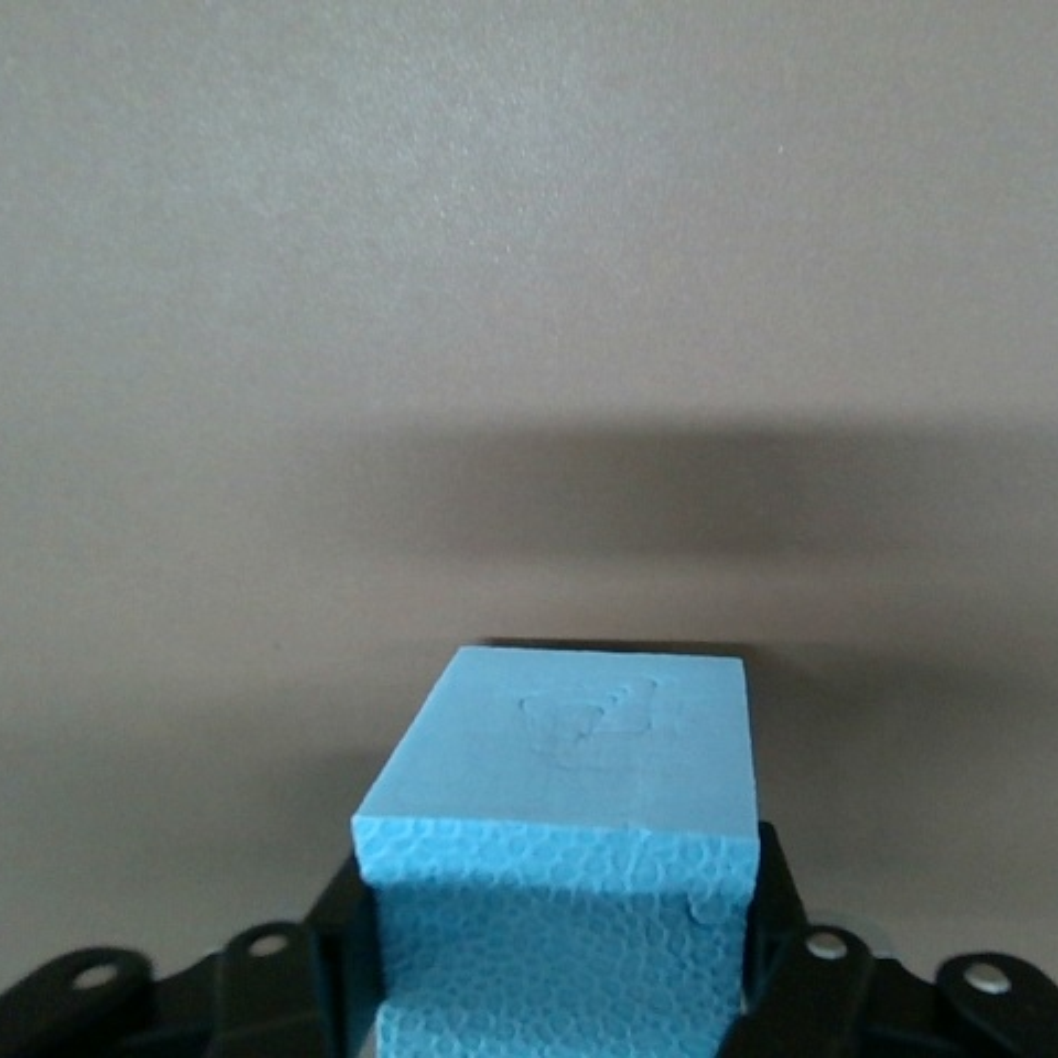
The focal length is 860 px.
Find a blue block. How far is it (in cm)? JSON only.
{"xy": [558, 821], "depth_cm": 12.2}
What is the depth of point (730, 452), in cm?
18.6
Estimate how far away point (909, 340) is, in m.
0.18
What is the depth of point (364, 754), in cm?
20.7
